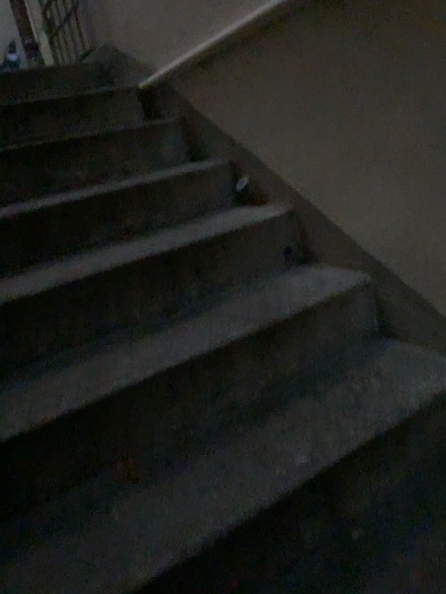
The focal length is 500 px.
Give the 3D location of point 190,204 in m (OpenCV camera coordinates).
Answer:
(-0.11, -0.31, 1.80)

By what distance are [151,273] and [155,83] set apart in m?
1.22

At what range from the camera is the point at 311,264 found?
5.32ft

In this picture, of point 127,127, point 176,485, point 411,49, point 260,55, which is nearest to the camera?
point 176,485

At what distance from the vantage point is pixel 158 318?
1.39 m

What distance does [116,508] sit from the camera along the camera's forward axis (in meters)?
0.96

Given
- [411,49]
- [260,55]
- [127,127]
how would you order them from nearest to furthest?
[411,49] < [260,55] < [127,127]

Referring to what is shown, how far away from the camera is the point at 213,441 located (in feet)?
3.67

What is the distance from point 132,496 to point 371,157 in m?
0.99

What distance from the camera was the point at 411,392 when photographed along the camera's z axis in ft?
3.75

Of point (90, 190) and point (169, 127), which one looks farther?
point (169, 127)

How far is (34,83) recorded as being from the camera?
2.27 metres

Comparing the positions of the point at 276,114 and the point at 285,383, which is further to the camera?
the point at 276,114

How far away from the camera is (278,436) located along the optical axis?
3.62 feet

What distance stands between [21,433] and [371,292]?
98 centimetres

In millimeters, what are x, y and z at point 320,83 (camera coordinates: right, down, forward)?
(270, -566, 1359)

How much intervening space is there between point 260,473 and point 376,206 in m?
0.76

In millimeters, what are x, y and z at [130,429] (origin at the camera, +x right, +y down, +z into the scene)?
(-204, 309, 1106)

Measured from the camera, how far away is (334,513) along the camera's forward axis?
1.04 m

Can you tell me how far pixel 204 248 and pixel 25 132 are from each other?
0.97 metres

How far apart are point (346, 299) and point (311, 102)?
57 cm

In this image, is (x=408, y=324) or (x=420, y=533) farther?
(x=408, y=324)

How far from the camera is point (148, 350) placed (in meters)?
1.18
